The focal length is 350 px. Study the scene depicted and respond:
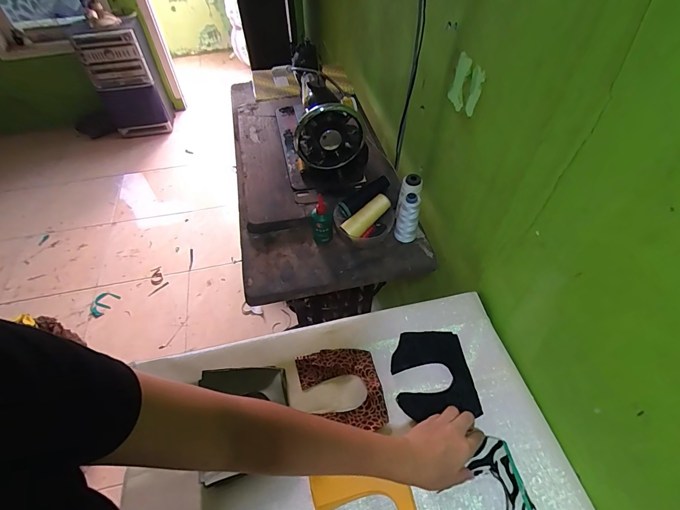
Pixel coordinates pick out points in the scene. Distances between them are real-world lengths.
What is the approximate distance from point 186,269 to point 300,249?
1.140 m

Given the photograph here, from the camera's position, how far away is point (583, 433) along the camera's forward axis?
467 mm

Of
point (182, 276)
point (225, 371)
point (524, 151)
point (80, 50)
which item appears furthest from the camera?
point (80, 50)

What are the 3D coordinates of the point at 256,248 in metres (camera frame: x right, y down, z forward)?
(-0.177, -0.014, 0.750)

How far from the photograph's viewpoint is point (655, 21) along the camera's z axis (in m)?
0.296

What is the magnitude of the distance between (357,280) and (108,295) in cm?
140.3

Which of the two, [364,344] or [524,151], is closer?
[524,151]

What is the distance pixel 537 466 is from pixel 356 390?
0.879ft

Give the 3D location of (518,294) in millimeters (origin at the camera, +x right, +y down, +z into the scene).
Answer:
(271, 60, 539)

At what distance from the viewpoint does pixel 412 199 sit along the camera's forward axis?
67.4 centimetres

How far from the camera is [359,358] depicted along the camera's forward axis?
58.1 cm

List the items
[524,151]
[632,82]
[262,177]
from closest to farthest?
[632,82] → [524,151] → [262,177]

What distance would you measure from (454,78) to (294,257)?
447 millimetres

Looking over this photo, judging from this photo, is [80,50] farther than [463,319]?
Yes

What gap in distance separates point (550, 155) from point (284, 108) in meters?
0.806

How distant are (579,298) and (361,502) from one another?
1.253ft

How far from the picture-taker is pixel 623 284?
0.365 meters

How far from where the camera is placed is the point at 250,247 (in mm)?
754

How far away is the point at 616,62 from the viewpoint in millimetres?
334

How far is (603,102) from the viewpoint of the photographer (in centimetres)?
35.2

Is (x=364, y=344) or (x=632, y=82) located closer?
(x=632, y=82)

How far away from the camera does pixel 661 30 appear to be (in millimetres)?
294

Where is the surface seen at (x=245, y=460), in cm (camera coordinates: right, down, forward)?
(-9.4, 20.4, 35.1)
